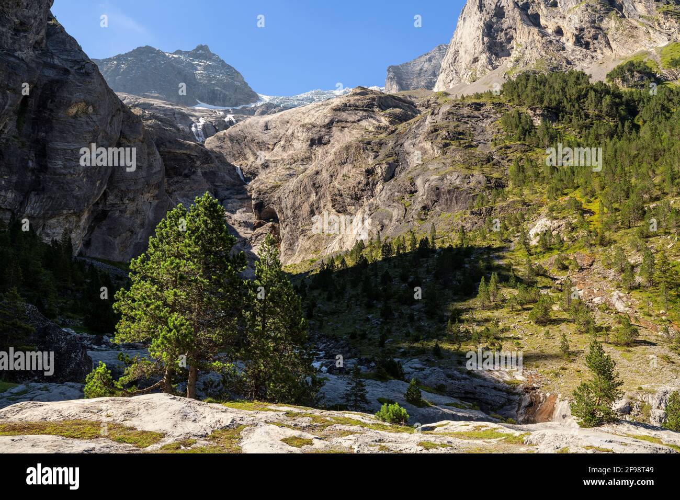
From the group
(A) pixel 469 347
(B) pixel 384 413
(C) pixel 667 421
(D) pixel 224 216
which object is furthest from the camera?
(A) pixel 469 347

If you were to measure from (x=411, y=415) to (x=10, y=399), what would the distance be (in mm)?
22510

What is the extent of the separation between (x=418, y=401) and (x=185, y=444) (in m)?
21.5

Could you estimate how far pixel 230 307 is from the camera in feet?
72.8

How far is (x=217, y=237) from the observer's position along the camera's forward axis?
21828mm

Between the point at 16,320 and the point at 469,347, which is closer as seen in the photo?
the point at 16,320

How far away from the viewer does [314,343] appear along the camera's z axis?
58250 mm

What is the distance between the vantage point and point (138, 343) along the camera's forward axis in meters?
38.4

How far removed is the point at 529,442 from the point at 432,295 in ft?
159

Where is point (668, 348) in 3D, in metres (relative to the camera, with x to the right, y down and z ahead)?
(32.05, 9.63, 38.03)

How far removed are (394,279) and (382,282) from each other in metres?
2.94

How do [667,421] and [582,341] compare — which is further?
[582,341]

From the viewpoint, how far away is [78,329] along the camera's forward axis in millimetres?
39375

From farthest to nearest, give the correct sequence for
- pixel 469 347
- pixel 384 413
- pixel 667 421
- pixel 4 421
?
pixel 469 347 > pixel 667 421 > pixel 384 413 > pixel 4 421

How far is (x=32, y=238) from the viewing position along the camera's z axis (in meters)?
65.3

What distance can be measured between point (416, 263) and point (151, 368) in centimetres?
6226

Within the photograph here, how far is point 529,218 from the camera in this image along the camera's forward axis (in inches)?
3044

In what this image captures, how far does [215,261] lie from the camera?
71.4 feet

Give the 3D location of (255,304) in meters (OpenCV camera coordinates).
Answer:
(-5.56, 3.58, 25.48)

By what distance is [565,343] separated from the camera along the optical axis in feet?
136

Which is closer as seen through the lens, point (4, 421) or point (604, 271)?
point (4, 421)

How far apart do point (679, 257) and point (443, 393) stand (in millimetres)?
37085

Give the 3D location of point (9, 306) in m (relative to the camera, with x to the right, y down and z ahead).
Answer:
(-21.11, 3.59, 24.89)
